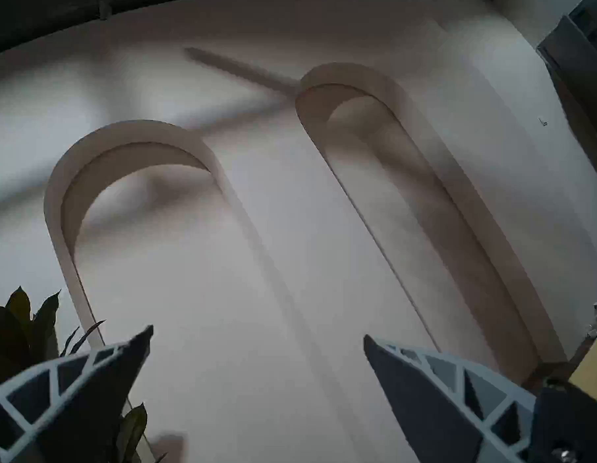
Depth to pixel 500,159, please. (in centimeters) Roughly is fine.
Estimated at 205 centimeters.

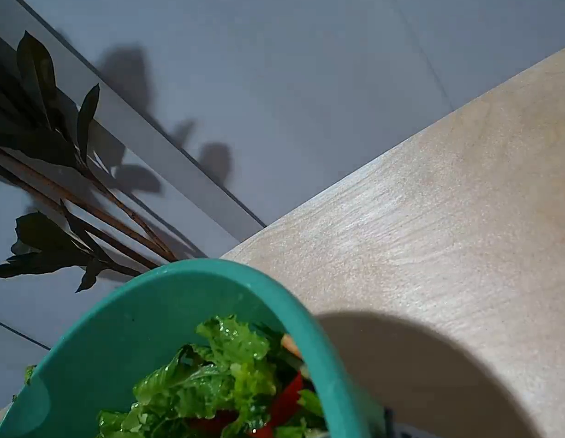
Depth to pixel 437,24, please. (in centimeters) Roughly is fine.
Estimated at 120 centimeters.

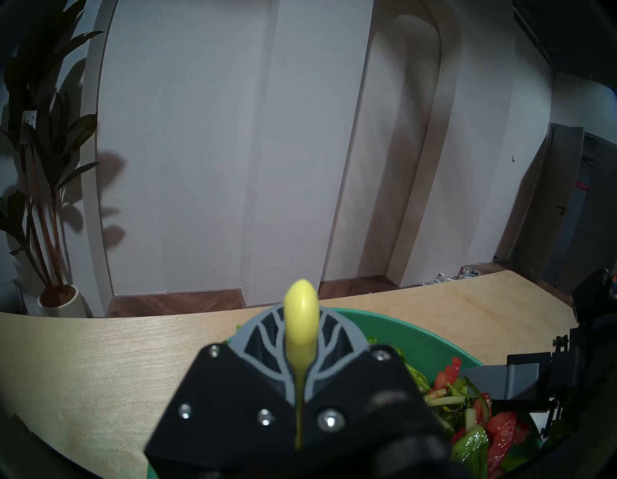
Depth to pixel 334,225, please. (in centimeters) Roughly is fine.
Estimated at 170 centimeters.

